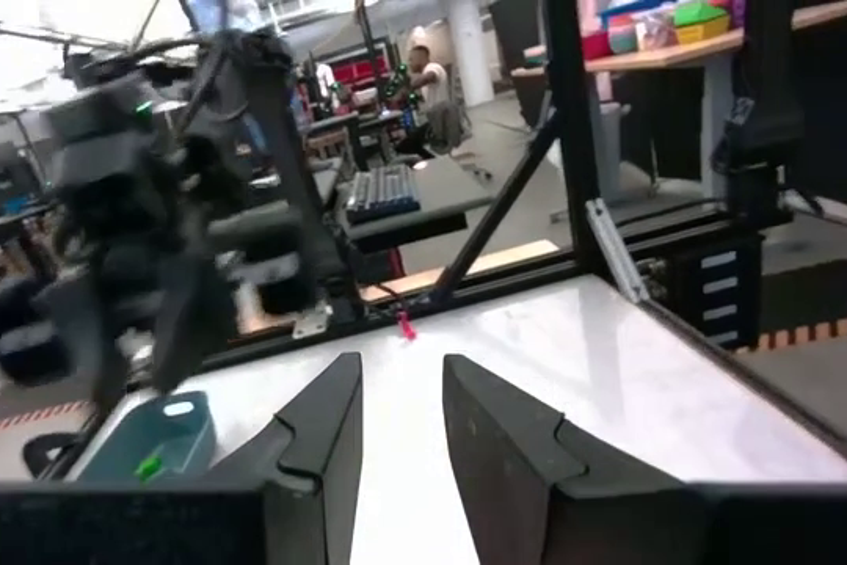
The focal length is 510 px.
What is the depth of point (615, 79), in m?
3.286
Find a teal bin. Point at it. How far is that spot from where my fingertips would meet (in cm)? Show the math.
Where the fingertips would meet: at (404, 376), depth: about 11.0 cm
Teal bin: at (159, 444), depth: about 59.6 cm
Forward = object depth - fingertip depth = 59.6 - 11.0 = 48.6 cm
Right of the fingertips: about -24.3 cm
Down from the fingertips: about 16.6 cm
Distance = sqrt(forward^2 + right^2 + down^2) = sqrt(48.6^2 + (-24.3)^2 + 16.6^2) = 56.8 cm
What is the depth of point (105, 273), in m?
0.267
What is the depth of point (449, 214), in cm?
102.0
